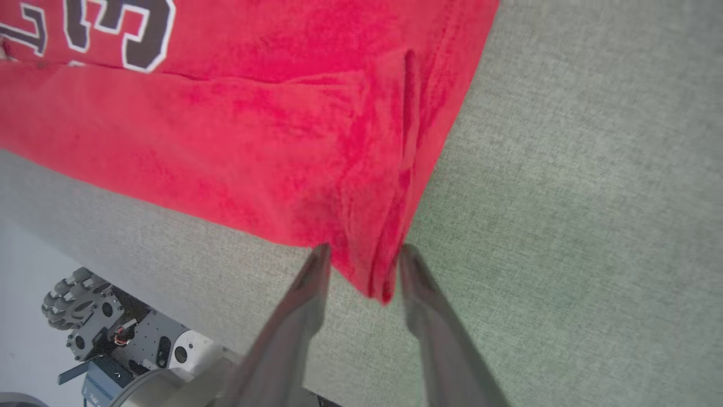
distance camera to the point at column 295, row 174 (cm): 11.7
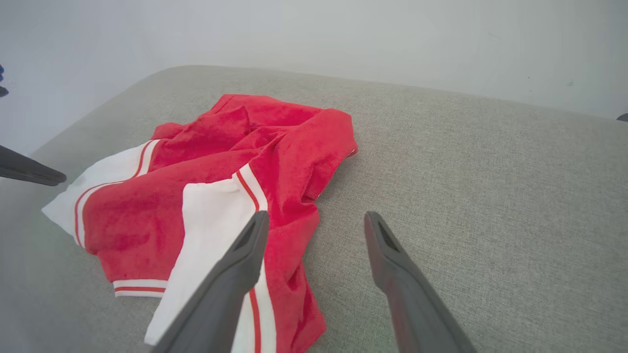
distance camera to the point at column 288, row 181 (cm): 18.9
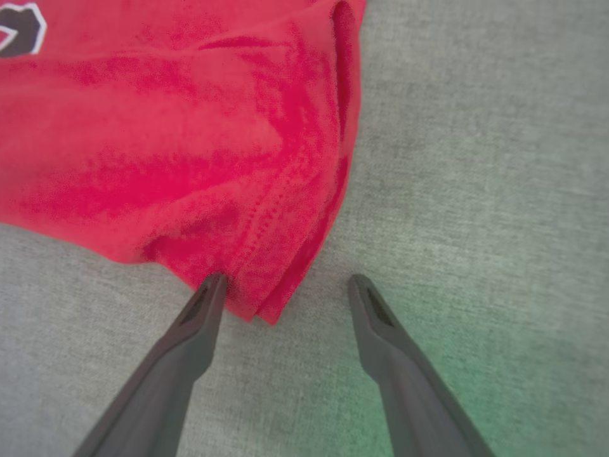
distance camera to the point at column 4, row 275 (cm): 12.5
